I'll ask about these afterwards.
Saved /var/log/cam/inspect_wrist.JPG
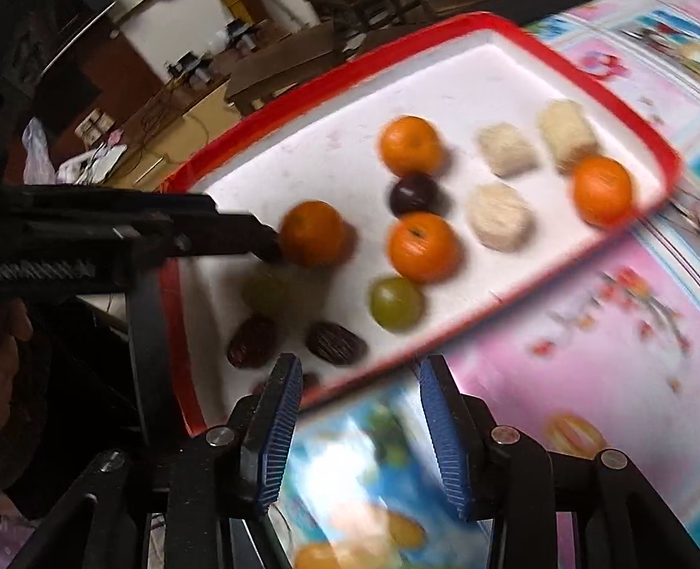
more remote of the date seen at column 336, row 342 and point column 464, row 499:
the date seen at column 336, row 342
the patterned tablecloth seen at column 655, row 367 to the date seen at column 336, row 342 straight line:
16 cm
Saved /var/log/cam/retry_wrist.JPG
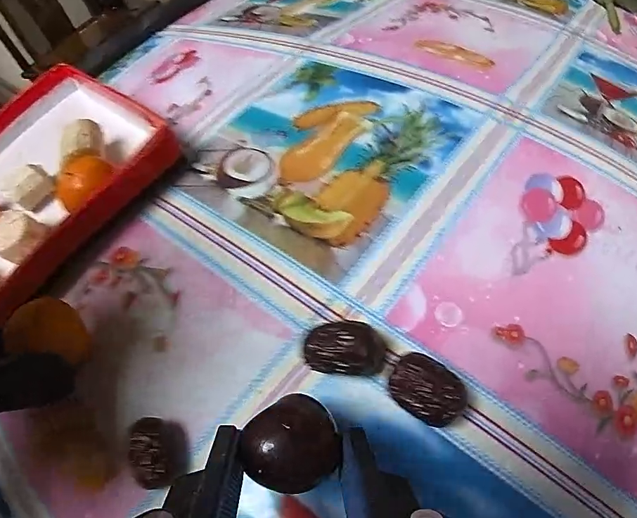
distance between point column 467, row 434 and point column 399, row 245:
8 cm
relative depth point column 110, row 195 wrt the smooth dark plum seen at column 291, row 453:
10 cm
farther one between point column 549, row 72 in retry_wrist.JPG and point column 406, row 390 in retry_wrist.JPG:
point column 549, row 72 in retry_wrist.JPG
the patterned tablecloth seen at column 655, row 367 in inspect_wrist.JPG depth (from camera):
13 cm
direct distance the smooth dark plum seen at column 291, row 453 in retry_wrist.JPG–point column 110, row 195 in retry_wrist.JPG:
16 cm
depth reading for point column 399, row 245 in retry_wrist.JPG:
18 cm
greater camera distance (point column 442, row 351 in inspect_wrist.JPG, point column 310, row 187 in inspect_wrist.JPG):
point column 310, row 187 in inspect_wrist.JPG
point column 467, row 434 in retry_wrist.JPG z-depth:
13 cm
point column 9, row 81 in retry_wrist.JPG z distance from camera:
152 cm
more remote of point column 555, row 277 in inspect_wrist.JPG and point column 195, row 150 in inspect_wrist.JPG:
point column 195, row 150 in inspect_wrist.JPG
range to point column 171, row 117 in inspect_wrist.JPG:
140 cm
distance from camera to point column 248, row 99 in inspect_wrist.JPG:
100 cm
